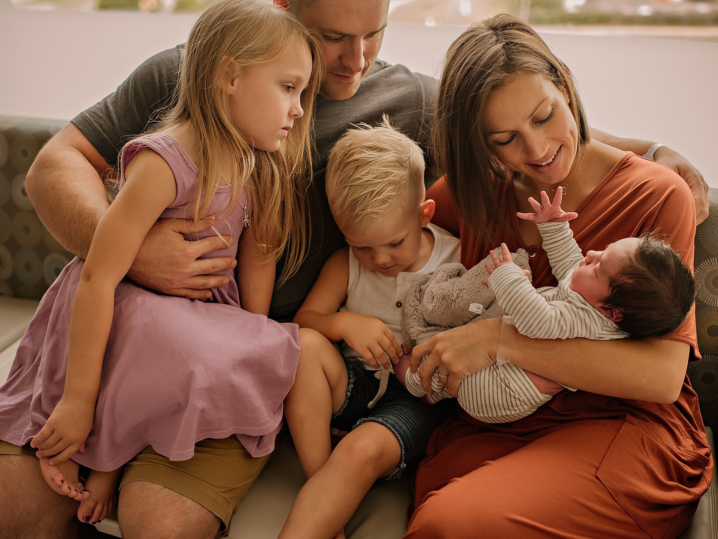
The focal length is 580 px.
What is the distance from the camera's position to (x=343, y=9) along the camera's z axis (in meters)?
1.36

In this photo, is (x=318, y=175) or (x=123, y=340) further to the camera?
(x=318, y=175)

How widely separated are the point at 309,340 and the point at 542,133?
0.69 metres

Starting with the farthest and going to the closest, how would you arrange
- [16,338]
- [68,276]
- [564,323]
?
1. [16,338]
2. [68,276]
3. [564,323]

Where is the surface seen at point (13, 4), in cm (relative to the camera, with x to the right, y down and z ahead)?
(-170, -130, 286)

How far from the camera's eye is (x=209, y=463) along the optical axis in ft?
4.01

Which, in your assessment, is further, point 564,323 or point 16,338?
point 16,338

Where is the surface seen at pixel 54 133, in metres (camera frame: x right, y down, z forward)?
(-1.05, -0.47, 2.00)

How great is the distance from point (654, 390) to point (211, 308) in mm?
938

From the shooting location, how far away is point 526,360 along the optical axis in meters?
1.19

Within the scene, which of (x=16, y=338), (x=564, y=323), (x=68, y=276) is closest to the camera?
(x=564, y=323)

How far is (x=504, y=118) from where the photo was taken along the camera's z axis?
121 cm

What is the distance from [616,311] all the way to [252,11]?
0.96 metres

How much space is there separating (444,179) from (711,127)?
101cm

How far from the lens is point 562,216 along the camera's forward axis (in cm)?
121

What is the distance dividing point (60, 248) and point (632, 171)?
1814mm

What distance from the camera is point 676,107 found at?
194cm

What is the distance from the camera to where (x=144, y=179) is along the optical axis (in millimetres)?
1160

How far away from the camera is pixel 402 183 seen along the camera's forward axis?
141 cm

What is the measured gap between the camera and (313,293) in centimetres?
158

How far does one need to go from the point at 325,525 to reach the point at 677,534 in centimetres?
73

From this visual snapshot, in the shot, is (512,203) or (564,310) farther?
(512,203)

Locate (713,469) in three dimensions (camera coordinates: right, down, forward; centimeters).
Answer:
(77, 44, 127)
